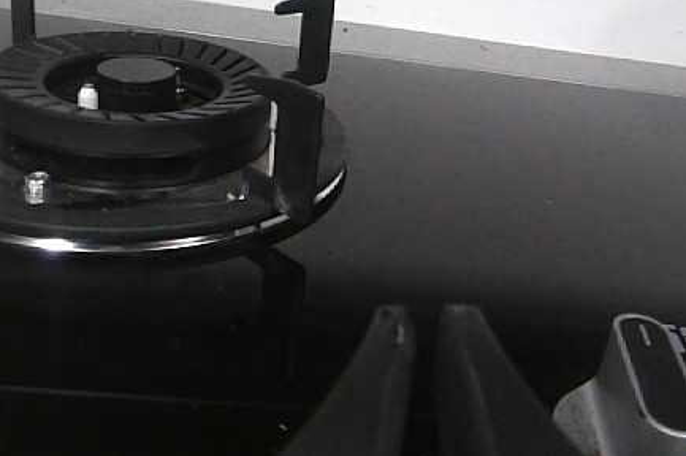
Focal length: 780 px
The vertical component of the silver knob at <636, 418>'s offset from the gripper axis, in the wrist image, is 4.9 centimetres down.
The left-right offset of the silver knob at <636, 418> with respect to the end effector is 4.7 centimetres right.
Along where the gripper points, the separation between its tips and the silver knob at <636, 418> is 4.6 centimetres.
